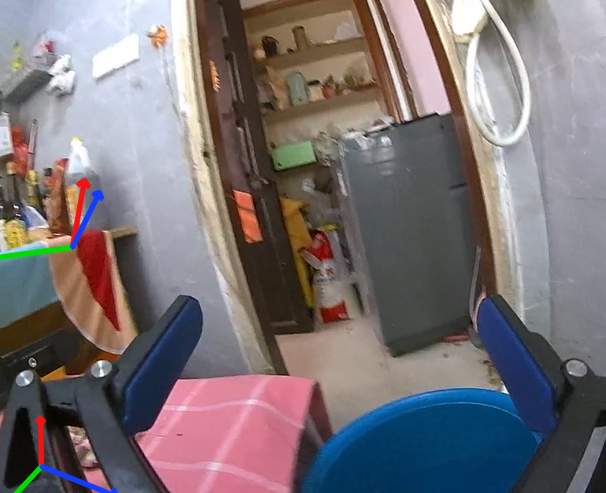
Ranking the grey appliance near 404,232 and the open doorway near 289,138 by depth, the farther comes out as the open doorway.
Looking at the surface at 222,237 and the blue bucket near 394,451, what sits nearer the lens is the blue bucket near 394,451.
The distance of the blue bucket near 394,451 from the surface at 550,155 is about 68 centimetres.
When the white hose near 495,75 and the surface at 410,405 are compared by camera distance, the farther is the white hose near 495,75.
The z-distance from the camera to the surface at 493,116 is 62 centimetres.
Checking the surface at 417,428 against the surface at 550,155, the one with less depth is the surface at 417,428.
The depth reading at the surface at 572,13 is 29 centimetres.
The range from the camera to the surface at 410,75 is 150 centimetres.
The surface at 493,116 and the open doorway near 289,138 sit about 147 centimetres from each other.
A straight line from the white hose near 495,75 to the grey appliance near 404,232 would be 60 centimetres long.
